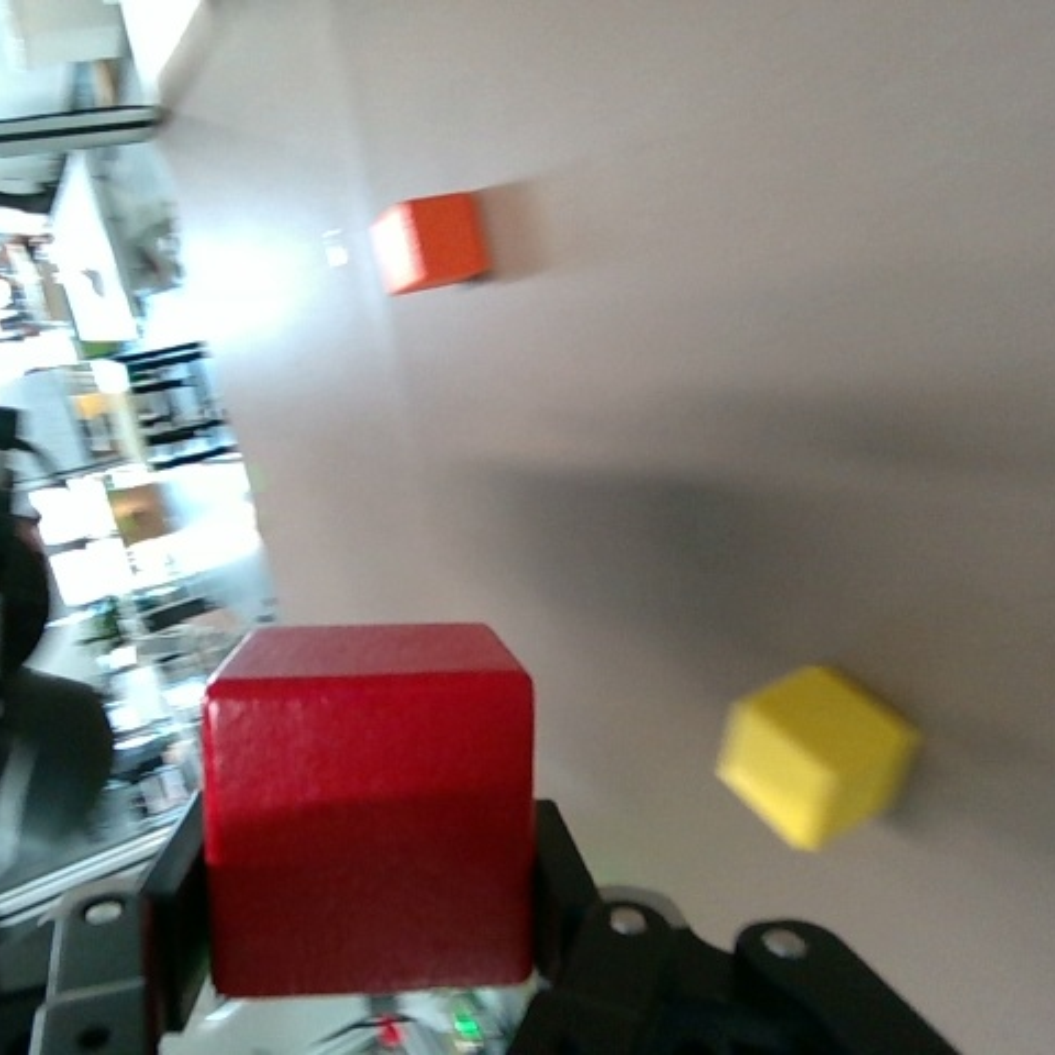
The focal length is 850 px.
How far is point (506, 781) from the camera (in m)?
0.134
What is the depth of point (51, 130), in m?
1.178
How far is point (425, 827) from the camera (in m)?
0.134
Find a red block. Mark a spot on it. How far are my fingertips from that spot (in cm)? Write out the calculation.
Where the fingertips would meet: at (384, 840), depth ≈ 16.4 cm
Red block: at (370, 748), depth ≈ 13.2 cm
Ahead = object depth − fingertip depth = 13.2 − 16.4 = -3.2 cm
Right of the fingertips ≈ 0.0 cm
Down from the fingertips ≈ -2.6 cm
Distance = √(ahead² + right² + down²) = √((-3.2)² + 0.0² + (-2.6)²) = 4.1 cm
